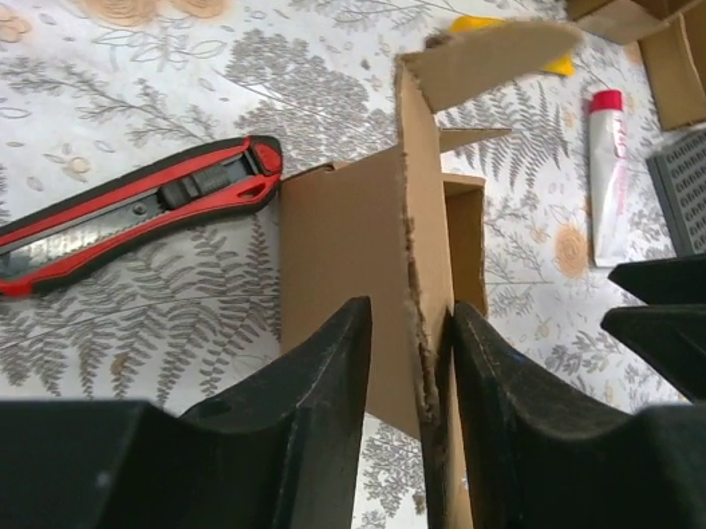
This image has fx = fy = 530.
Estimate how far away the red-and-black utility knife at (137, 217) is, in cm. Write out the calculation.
True span ≈ 3.0 cm
Edge pixels: (122, 177), (146, 240)
Span in pixels = √((146 − 122)² + (240 − 177)²) = 67 px
Distance from the camera = focal length × true span / span in pixels = 530 × 3.0 / 67 = 23.7 cm
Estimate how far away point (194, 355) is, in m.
0.258
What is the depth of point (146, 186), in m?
0.236
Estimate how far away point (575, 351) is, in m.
0.436
